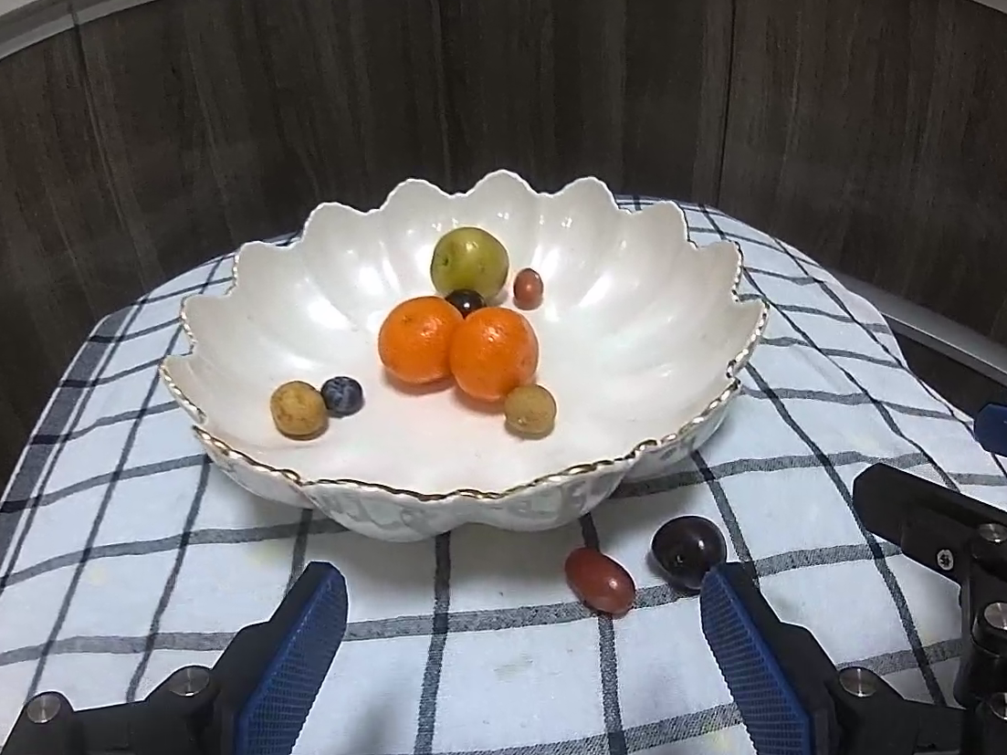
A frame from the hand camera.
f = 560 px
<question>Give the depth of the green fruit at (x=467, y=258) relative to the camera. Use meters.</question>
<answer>The camera is 0.316 meters from the green fruit at (x=467, y=258).</answer>
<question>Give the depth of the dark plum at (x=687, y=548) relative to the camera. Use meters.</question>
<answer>The camera is 0.191 meters from the dark plum at (x=687, y=548).</answer>
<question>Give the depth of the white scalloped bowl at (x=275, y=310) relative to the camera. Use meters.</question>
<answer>The camera is 0.304 meters from the white scalloped bowl at (x=275, y=310).</answer>
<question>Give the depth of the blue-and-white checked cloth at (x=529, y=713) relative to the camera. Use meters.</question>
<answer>The camera is 0.167 meters from the blue-and-white checked cloth at (x=529, y=713).</answer>
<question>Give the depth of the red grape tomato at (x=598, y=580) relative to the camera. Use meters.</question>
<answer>The camera is 0.191 meters from the red grape tomato at (x=598, y=580).</answer>
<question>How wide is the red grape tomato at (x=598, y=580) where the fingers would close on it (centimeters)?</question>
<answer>roughly 2.0 centimeters</answer>
